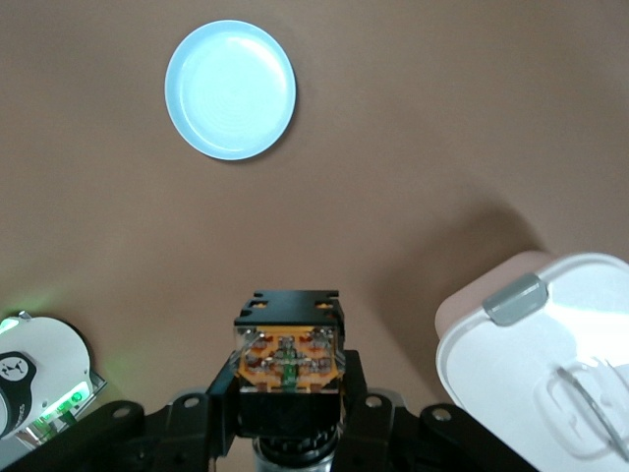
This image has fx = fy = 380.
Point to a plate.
<230, 90>
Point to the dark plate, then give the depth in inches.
I can't find the dark plate in this picture.
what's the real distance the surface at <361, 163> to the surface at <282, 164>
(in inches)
Roughly 4.5 inches
